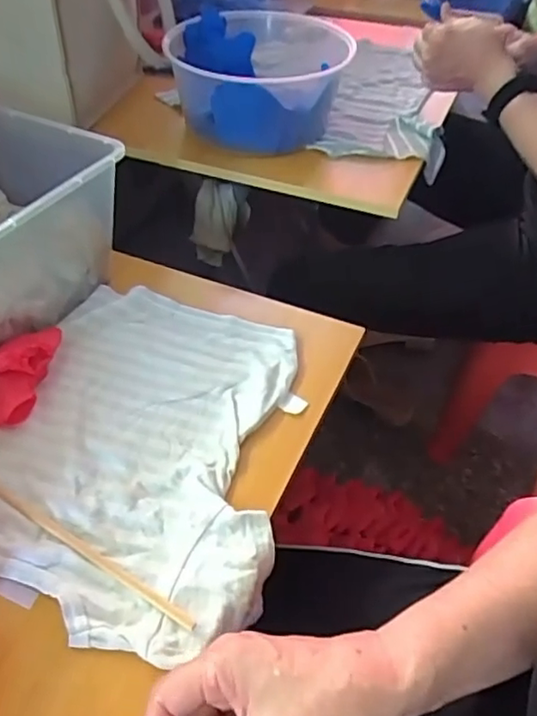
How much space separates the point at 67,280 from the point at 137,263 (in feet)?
0.367

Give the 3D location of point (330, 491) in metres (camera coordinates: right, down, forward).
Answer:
(0.092, 0.201, 0.913)

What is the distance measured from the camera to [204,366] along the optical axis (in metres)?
0.546

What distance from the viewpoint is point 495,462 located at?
43.21 inches

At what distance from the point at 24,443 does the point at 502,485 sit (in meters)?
0.848

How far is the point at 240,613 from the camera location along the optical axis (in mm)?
398

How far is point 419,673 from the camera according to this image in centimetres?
29.0

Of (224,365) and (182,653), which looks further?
(224,365)

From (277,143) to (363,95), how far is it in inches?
7.84

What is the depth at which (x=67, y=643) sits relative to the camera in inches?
14.56

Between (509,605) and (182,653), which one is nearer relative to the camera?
(509,605)

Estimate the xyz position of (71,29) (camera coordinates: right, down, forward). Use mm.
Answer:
(-232, -387, 694)

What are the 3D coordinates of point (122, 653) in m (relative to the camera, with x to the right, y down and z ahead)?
(-0.091, 0.184, 0.367)

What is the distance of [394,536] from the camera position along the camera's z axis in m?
0.872

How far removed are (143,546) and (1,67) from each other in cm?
61.7

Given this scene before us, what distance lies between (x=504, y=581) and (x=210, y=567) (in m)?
0.186

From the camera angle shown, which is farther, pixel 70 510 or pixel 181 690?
pixel 70 510

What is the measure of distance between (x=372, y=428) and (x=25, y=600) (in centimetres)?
83.3

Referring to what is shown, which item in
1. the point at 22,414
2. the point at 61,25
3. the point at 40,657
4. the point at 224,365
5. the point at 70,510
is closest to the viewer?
the point at 40,657

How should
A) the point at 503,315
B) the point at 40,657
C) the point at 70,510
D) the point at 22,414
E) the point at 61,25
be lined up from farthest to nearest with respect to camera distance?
the point at 503,315 → the point at 61,25 → the point at 22,414 → the point at 70,510 → the point at 40,657

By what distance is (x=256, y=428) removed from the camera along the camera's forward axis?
493 millimetres

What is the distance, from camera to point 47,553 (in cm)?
40.7

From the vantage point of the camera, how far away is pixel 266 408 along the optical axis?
1.657 feet
